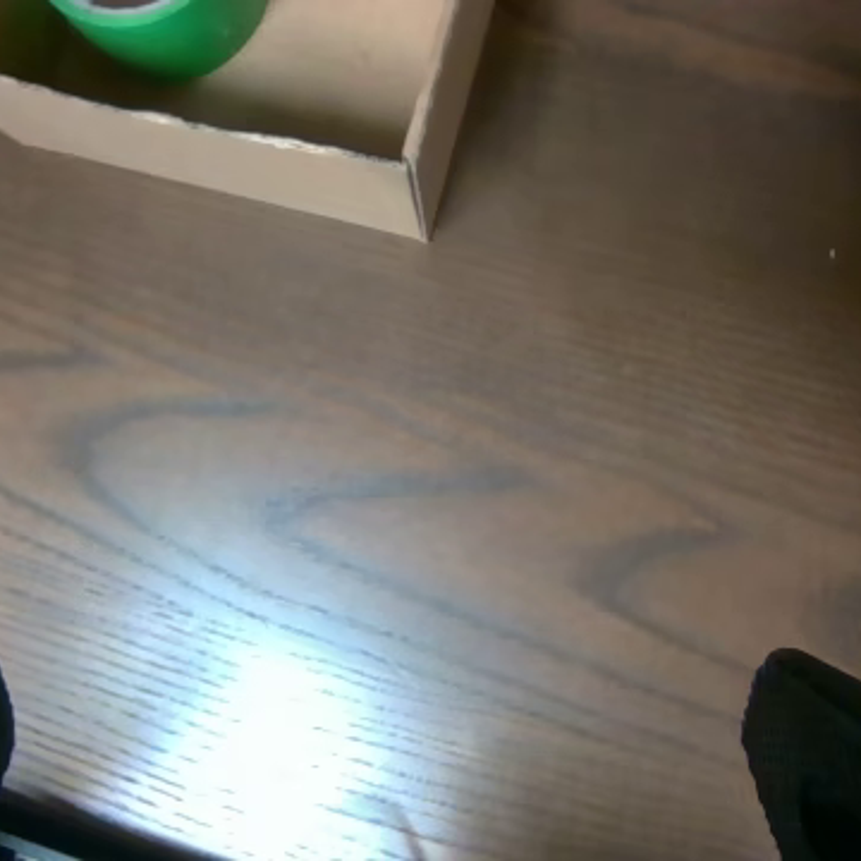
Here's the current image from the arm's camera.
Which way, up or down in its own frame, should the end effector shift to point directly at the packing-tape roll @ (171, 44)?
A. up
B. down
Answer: A
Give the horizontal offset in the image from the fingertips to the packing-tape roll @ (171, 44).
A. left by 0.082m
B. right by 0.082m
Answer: A
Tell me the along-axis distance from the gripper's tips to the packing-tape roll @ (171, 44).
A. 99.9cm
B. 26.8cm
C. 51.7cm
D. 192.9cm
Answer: B
